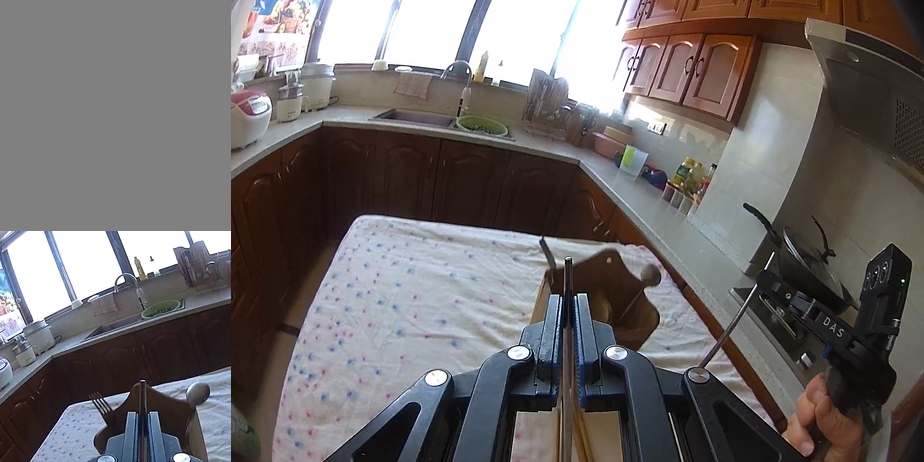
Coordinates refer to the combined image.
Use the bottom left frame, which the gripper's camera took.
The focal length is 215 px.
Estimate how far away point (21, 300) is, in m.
2.23
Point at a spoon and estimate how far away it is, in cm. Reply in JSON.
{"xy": [198, 393], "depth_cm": 28.7}
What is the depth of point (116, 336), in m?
1.46
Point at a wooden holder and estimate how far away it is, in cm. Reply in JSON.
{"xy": [170, 406], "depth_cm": 30.2}
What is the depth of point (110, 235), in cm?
182.4
